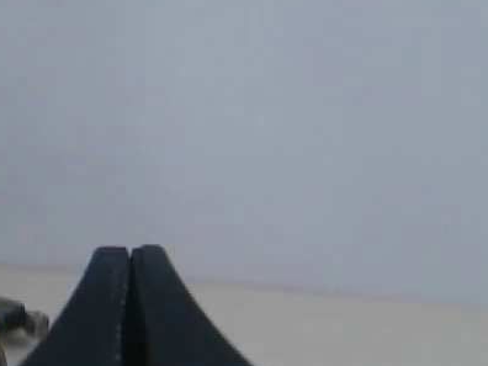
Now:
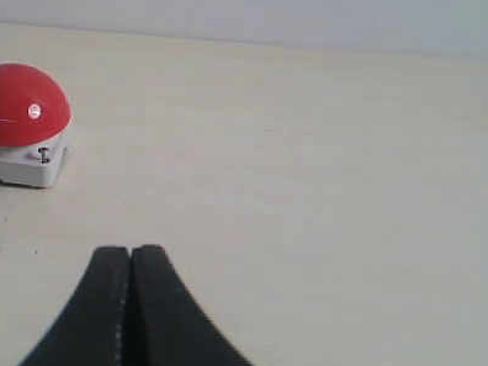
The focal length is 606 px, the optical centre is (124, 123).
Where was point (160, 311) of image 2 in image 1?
on the gripper
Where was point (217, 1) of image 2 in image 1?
[304, 254]
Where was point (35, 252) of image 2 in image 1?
out of view
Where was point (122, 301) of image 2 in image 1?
on the gripper
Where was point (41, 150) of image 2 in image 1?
out of view
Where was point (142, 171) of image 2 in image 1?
out of view
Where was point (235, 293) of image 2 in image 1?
out of view
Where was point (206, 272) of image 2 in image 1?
out of view
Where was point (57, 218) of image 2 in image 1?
out of view
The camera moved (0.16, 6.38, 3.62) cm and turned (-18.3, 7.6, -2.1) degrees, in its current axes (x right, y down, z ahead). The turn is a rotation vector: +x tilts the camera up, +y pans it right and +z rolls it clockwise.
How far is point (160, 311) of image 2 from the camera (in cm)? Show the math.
In image 1: it moves with the camera, so can't triangulate
Estimated depth ≈ 9.0 cm
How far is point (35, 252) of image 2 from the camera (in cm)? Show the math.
In image 1: out of view, so can't triangulate
Estimated depth ≈ 40.5 cm
